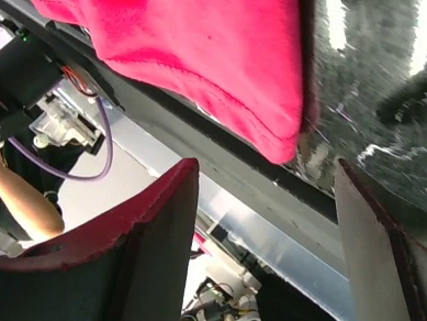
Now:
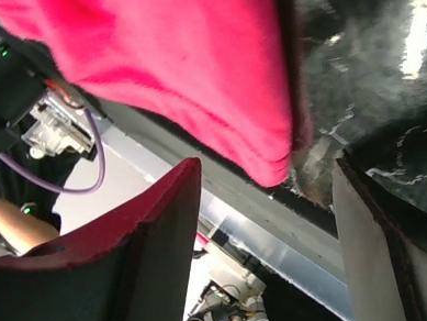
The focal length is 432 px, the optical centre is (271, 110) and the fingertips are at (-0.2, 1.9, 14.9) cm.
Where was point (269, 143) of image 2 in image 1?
[281, 120]
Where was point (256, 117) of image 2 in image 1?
[271, 94]
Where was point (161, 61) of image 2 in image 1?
[187, 40]
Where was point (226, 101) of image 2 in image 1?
[244, 80]
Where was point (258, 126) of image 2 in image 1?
[272, 104]
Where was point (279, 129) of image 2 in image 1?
[291, 106]
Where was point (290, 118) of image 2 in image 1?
[301, 96]
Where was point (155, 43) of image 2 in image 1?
[183, 23]
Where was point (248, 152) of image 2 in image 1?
[260, 130]
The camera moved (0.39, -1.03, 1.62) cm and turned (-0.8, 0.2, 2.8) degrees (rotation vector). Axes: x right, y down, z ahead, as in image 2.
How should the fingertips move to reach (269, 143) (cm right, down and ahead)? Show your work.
In image 1: (281, 120)
Lens distortion: small
Corrected for the turn = (281, 120) rotated by (0.8, -0.2, -2.8) degrees = (280, 114)
Disparity in y = 114 - 143 = -29 px
Pixels from centre = 114 - 110 = 4 px
Depth = (focal length × move down - pixels from centre × move ahead) / disparity = (432 × (-1.03) - 4 × 1.62) / (-29) = (-444.96 - 6.48) / (-29) = -451.44 / (-29) = 15.6 cm
Right of the camera = (x - centre x) × depth / focal length = (269 - 271) × 15.6 / 432 = -0.1 cm
Down from the camera = (y - centre y) × depth / focal length = (143 - 110) × 15.6 / 432 = 1.2 cm
From the fingertips = (right, down, depth) - fingertips = (-0.1, 1.2, 15.6) - (-0.2, 1.9, 14.9) = (0.1, -0.7, 0.7) cm
If I closed now, would that point be between the fingertips? maybe
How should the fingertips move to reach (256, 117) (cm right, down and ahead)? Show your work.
In image 1: (271, 94)
Lens distortion: small
Corrected for the turn = (271, 94) rotated by (0.8, -0.2, -2.8) degrees = (269, 88)
Disparity in y = 88 - 117 = -29 px
Pixels from centre = 88 - 110 = -22 px
Depth = (focal length × move down - pixels from centre × move ahead) / disparity = (432 × (-1.03) - (-22) × 1.62) / (-29) = (-444.96 - (-35.64)) / (-29) = -409.32 / (-29) = 14.1 cm
Right of the camera = (x - centre x) × depth / focal length = (256 - 271) × 14.1 / 432 = -0.5 cm
Down from the camera = (y - centre y) × depth / focal length = (117 - 110) × 14.1 / 432 = 0.2 cm
From the fingertips = (right, down, depth) - fingertips = (-0.5, 0.2, 14.1) - (-0.2, 1.9, 14.9) = (-0.3, -1.7, -0.8) cm
If I closed now, would that point be between the fingertips? maybe
